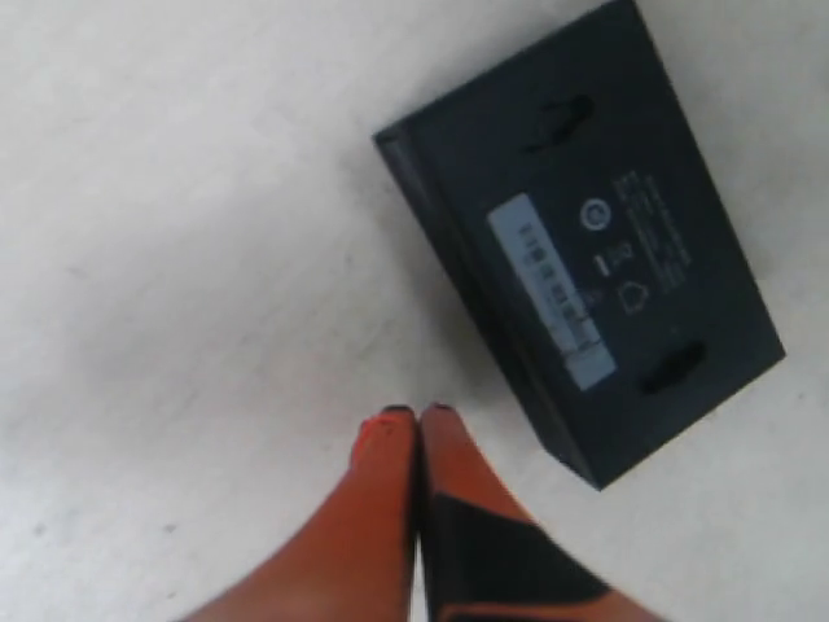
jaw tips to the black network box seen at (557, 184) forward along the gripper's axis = 1.1 cm
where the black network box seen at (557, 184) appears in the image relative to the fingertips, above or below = above
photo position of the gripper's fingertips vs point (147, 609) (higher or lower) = higher
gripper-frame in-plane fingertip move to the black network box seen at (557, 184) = right: 2.4 cm, up: 4.8 cm
